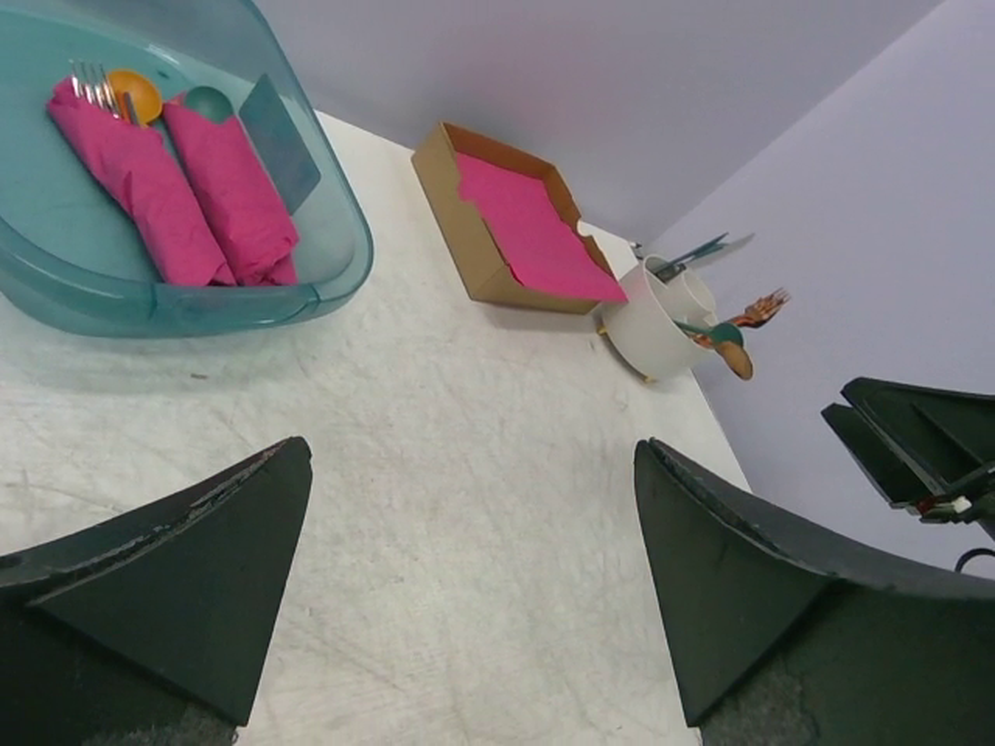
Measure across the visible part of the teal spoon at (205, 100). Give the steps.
Physical span ~ 3.9 cm
Edge pixels: (188, 91), (231, 114)
Apparent span = sqrt((231 - 188)**2 + (114 - 91)**2) = 49 px
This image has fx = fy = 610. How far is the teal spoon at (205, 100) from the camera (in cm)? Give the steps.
Depth = focal length * physical span / apparent span = 610 * 3.9 / 49 = 48.6 cm
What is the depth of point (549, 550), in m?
0.529
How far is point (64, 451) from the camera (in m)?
0.332
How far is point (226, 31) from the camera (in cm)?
51.7
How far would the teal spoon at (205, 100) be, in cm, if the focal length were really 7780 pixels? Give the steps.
Depth = focal length * physical span / apparent span = 7780 * 3.9 / 49 = 619.2 cm
